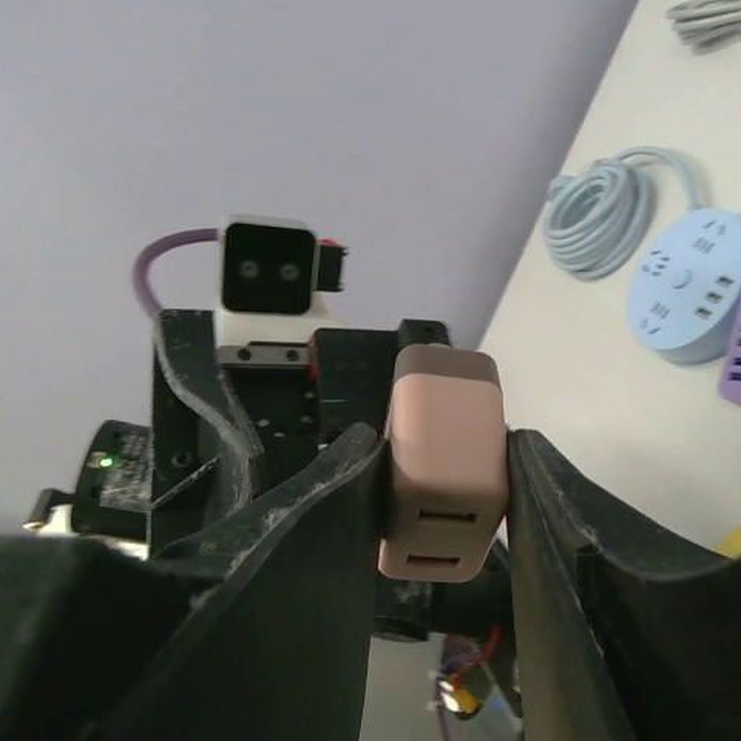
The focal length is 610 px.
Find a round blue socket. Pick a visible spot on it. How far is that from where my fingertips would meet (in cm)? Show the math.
Where the fingertips would meet: pixel (445, 441), depth ≈ 14.9 cm
Round blue socket: pixel (687, 278), depth ≈ 42.0 cm
Ahead = object depth − fingertip depth = 42.0 − 14.9 = 27.1 cm
Right of the fingertips ≈ 16.4 cm
Down from the fingertips ≈ -7.9 cm
Total distance = √(ahead² + right² + down²) = √(27.1² + 16.4² + (-7.9)²) = 32.6 cm
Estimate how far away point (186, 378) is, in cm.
20.3
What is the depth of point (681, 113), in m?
0.533
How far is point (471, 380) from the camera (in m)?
0.143
